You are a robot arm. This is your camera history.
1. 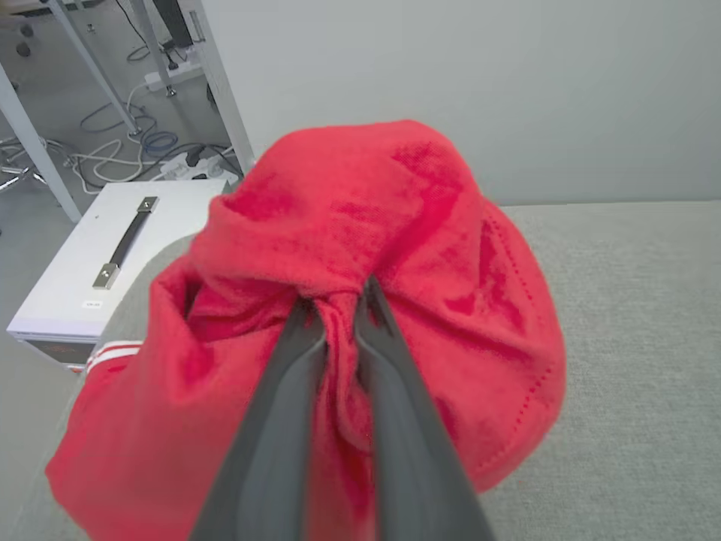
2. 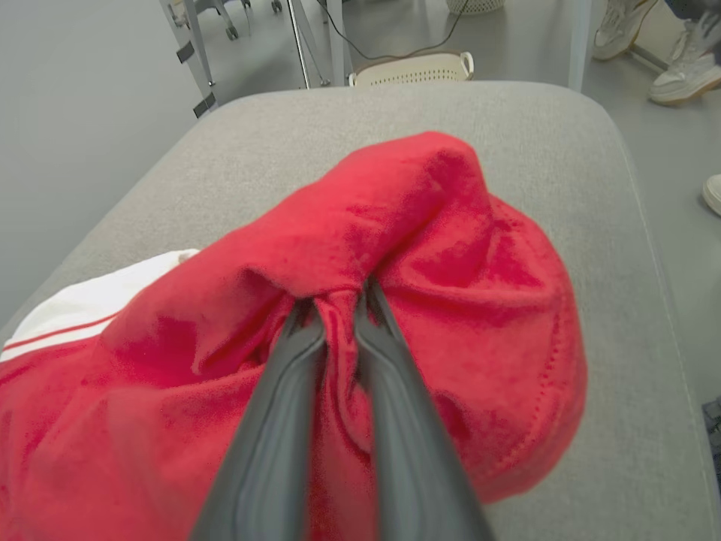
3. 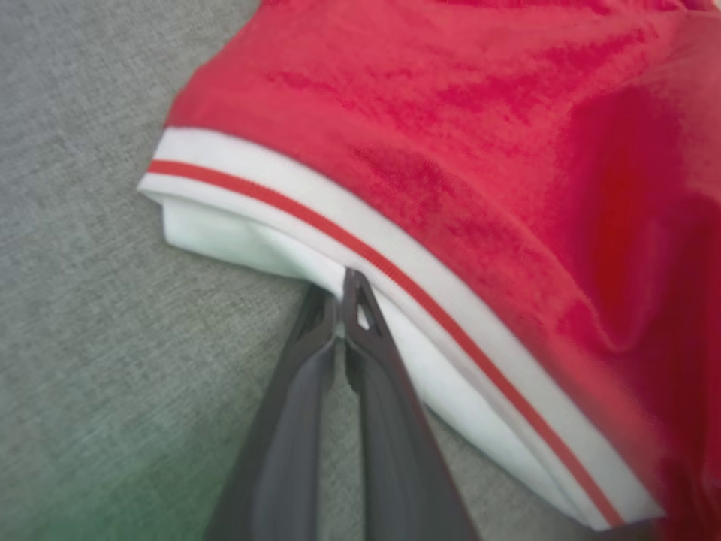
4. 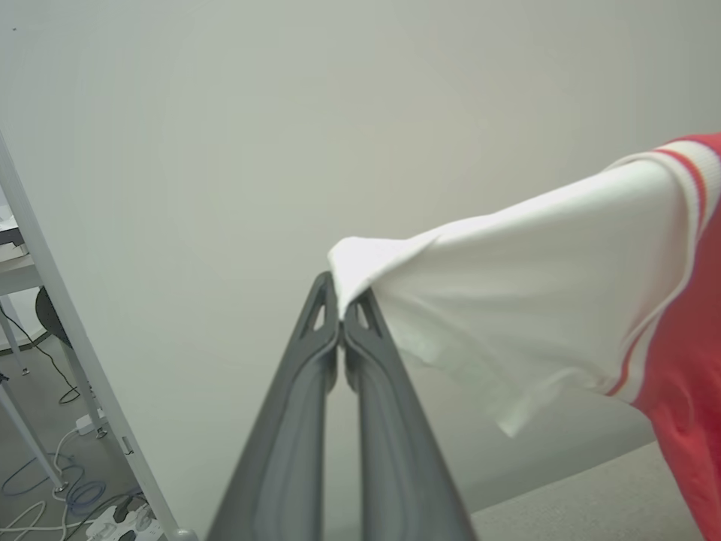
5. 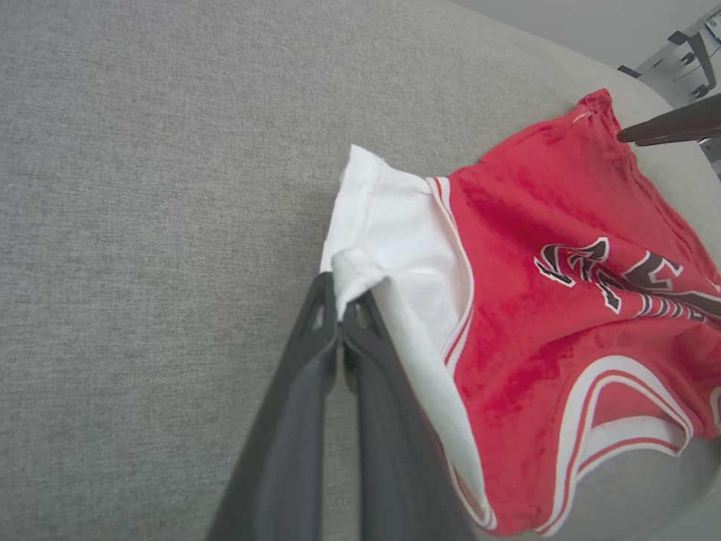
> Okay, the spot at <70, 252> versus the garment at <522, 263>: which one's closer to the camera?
the spot at <70, 252>
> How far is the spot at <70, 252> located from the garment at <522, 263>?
about 24.8cm
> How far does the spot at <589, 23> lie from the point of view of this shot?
about 63.5cm
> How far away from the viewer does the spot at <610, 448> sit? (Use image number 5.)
about 24.2cm
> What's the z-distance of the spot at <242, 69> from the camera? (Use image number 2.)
about 179.4cm
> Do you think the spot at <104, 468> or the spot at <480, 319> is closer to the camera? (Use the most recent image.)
the spot at <104, 468>
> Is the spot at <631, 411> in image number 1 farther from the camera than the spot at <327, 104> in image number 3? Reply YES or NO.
YES
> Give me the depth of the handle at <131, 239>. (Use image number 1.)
about 59.5cm
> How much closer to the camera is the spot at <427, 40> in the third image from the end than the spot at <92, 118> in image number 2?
35.8cm
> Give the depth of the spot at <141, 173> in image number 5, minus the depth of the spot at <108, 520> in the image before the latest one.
-74.0cm
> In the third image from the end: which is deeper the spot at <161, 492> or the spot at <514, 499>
the spot at <514, 499>
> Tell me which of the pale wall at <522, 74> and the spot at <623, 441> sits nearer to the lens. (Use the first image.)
the spot at <623, 441>
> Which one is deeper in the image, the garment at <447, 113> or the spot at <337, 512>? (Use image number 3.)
the garment at <447, 113>
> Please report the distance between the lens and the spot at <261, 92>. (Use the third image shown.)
about 9.1cm
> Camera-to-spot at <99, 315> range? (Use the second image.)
about 24.2cm
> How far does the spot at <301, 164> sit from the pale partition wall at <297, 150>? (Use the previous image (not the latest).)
about 1.9cm
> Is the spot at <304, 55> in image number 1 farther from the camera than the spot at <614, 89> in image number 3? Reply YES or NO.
YES
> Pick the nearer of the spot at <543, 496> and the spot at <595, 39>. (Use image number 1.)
the spot at <543, 496>
